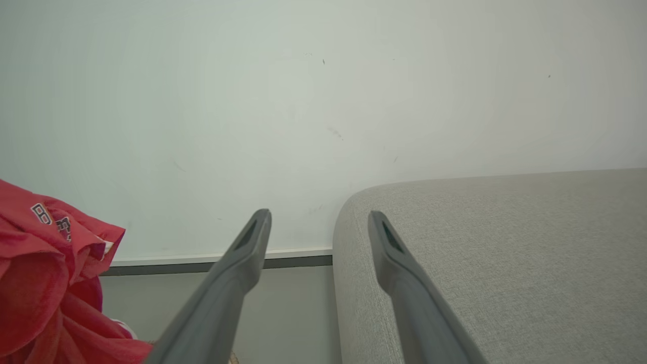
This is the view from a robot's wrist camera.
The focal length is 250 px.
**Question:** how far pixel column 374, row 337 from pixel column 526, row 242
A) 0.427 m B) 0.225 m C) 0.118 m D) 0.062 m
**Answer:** B

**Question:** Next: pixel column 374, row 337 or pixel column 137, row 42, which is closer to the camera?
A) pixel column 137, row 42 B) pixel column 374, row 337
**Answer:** B

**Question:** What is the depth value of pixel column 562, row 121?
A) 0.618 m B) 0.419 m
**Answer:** A

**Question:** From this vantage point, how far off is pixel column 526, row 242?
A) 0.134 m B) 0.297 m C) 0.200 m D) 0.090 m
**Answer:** B

